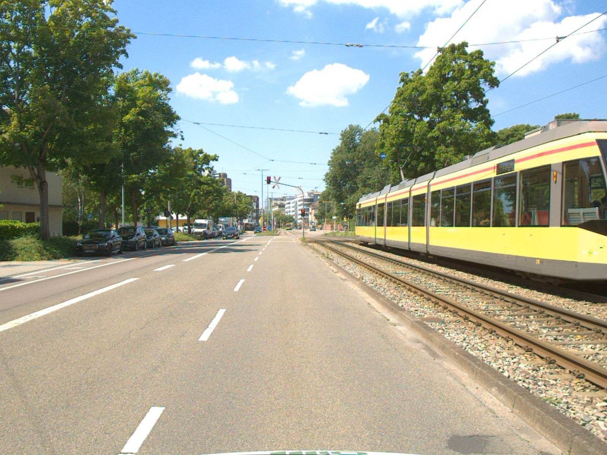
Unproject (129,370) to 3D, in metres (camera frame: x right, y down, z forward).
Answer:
(-1.82, 1.43, 6.39)

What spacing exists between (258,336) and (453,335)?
103 inches

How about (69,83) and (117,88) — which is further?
(117,88)

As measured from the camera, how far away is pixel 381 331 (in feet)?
29.0

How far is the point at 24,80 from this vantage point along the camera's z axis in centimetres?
3488

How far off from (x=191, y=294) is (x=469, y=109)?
156 ft

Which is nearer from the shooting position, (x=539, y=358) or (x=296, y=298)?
(x=539, y=358)

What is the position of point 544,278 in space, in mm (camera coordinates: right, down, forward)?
(5648, 1136, 14569)

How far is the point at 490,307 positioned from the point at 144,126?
3742cm

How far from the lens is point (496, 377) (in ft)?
19.3

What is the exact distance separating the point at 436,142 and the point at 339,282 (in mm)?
40650

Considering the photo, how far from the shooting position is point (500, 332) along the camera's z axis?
875 centimetres

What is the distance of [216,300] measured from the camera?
40.4 feet

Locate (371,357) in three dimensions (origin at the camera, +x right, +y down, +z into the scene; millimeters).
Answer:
(789, 1448, 7174)

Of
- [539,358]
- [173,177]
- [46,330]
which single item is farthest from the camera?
[173,177]

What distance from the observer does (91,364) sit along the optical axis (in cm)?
661

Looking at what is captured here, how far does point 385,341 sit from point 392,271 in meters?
12.5

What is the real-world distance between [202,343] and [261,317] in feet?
7.79

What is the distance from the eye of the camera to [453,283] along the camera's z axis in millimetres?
16434

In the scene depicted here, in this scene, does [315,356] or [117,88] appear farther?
[117,88]

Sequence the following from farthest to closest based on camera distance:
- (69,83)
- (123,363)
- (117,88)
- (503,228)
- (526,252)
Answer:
(117,88) > (69,83) > (503,228) > (526,252) > (123,363)

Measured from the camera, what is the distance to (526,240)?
1425cm

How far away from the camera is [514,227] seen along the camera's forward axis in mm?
14959
